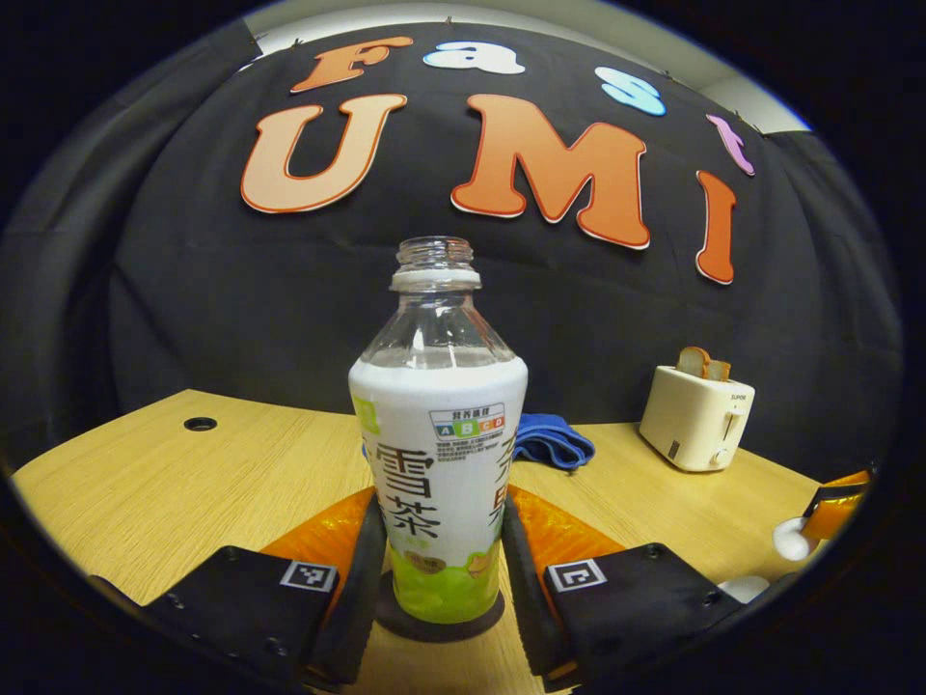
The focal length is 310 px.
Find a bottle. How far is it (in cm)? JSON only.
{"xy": [437, 373], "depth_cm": 8.1}
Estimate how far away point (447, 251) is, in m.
0.09
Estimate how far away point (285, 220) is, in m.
0.42
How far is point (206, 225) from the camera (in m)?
0.41
